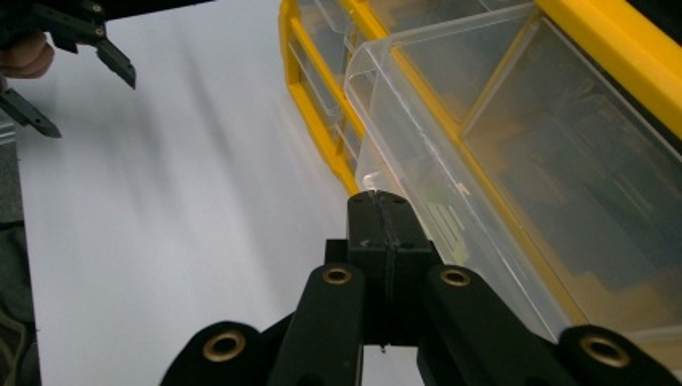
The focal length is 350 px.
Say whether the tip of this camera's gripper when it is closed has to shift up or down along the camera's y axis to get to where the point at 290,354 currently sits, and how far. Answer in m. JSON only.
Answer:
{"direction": "down", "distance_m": 0.018}

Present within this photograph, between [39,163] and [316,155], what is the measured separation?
12.48 inches

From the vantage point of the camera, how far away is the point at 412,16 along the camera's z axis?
20.1 cm

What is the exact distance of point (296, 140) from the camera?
446mm

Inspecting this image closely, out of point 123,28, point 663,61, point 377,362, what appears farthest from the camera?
point 123,28

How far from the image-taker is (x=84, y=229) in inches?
14.56

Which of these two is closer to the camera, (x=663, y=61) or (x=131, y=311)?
(x=663, y=61)

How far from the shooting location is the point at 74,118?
0.428 metres

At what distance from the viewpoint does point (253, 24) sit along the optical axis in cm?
53.3

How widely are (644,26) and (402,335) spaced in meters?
0.114

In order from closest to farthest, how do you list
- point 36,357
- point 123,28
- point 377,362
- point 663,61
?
point 663,61, point 377,362, point 36,357, point 123,28

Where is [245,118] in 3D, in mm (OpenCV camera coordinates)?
(-124, -97, 454)

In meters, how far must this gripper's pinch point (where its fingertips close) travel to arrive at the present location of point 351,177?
0.287

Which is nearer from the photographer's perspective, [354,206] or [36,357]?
[354,206]

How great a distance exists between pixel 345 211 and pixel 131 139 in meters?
0.275

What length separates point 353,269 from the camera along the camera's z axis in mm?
77

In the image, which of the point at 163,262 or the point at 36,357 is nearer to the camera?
the point at 163,262

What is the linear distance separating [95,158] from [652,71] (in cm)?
48.7

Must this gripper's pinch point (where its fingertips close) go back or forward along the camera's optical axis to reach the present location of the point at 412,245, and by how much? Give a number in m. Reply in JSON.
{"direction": "back", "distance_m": 0.027}

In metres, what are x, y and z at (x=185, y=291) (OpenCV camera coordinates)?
(-0.156, 0.100, 0.352)

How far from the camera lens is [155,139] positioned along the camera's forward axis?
42.7 centimetres

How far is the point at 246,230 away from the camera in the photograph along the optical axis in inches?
15.19

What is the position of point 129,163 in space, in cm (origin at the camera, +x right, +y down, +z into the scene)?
(-24.9, -3.5, 41.0)

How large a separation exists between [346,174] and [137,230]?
0.235m

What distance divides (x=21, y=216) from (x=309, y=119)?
40.83 inches

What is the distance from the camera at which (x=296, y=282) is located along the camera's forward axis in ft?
1.198

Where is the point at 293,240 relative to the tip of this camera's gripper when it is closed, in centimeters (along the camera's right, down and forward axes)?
(-6.1, 4.6, 27.3)
